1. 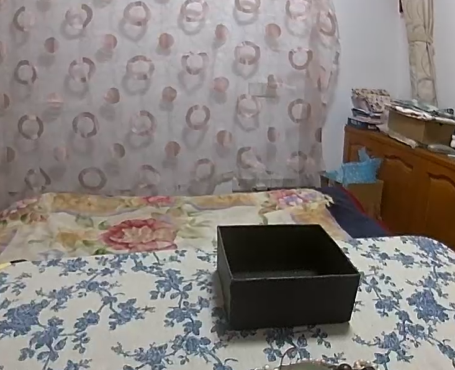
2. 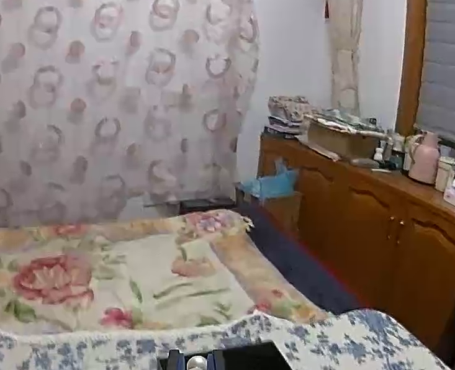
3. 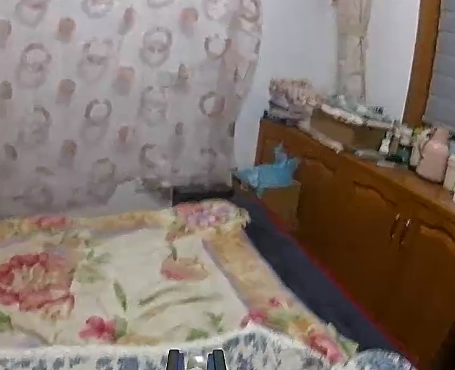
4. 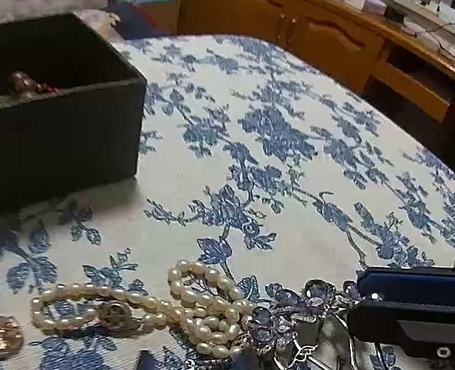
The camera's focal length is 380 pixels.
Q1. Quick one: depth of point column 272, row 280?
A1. About 0.5 ft

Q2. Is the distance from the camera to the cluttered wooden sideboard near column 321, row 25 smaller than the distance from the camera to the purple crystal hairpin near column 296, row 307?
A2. No

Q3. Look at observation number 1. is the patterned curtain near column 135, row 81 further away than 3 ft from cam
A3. Yes

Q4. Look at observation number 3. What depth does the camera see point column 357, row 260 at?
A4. About 5.4 ft

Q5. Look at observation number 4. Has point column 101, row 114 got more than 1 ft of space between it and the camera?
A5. No

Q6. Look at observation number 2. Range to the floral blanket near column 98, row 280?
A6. About 3.5 ft

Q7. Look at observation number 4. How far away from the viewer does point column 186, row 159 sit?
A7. About 0.7 ft

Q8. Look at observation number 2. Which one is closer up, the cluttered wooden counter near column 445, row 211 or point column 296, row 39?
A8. The cluttered wooden counter near column 445, row 211

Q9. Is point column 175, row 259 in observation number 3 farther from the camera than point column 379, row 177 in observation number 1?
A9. No

